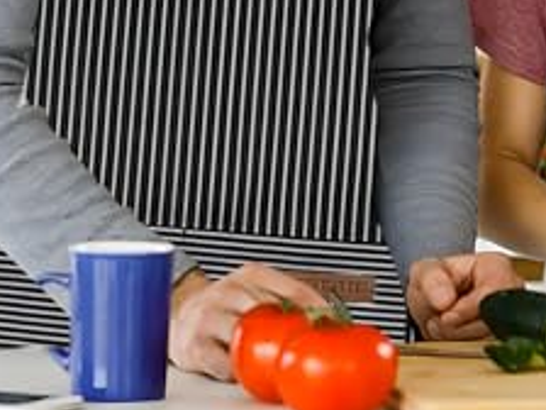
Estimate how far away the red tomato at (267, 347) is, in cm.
162.8
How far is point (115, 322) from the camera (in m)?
1.616
